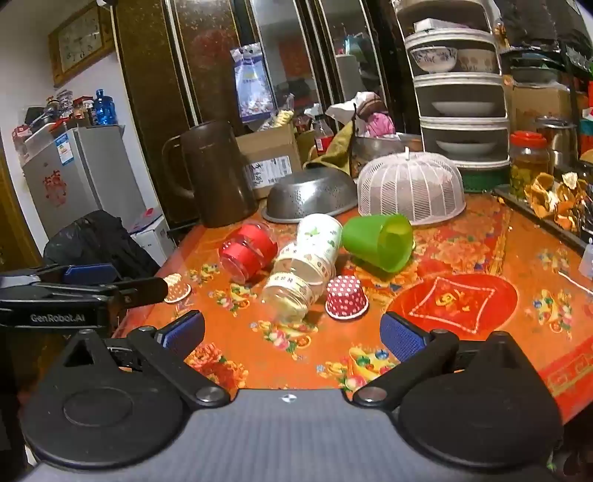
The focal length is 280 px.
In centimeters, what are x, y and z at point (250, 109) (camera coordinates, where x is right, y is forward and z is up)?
(-18.1, 105.5, 58.4)

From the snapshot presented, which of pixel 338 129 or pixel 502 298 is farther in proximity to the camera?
pixel 338 129

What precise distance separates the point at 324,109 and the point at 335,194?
770 mm

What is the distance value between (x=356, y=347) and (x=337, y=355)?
0.069ft

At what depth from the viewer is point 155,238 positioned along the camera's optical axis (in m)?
1.24

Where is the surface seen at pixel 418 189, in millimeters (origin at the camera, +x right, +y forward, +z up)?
(206, 415, 95)

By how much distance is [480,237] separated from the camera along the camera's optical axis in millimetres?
361

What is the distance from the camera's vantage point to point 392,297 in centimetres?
30.8

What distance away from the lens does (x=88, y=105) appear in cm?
120.5

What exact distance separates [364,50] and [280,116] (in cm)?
69.6

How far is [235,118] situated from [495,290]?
1.19 meters

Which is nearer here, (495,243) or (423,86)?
(495,243)

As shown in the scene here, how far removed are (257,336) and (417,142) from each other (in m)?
0.67

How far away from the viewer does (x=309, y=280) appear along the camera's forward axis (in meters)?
0.30

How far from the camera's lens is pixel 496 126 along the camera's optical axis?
1.403ft

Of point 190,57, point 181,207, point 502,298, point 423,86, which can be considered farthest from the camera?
point 181,207

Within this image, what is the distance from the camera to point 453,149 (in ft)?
1.76

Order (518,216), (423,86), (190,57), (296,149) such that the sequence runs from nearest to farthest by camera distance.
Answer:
(518,216) < (423,86) < (296,149) < (190,57)

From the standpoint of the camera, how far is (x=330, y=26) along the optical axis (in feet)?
3.14

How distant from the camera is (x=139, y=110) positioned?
3.508ft

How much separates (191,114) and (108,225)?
62.9 cm

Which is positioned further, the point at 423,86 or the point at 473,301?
the point at 423,86

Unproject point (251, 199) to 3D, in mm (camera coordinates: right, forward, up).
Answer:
(-106, 700, 124)
